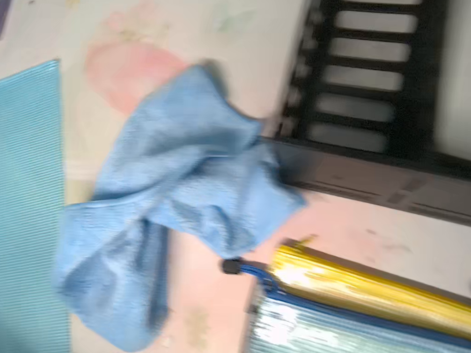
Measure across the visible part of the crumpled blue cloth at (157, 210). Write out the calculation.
True size ≈ 22.9 cm
Edges: (61, 297), (258, 121)
Size in pixels = sqrt((258 - 61)^2 + (297 - 121)^2) = 264 px
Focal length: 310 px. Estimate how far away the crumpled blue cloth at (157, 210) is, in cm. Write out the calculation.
Distance from the camera = focal length * true size / size in pixels = 310 * 22.9 / 264 = 26.9 cm
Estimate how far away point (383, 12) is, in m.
0.27
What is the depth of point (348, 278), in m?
0.24
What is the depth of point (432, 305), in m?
0.22
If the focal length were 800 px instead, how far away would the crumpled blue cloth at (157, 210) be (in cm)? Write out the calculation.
Distance from the camera = focal length * true size / size in pixels = 800 * 22.9 / 264 = 69.4 cm
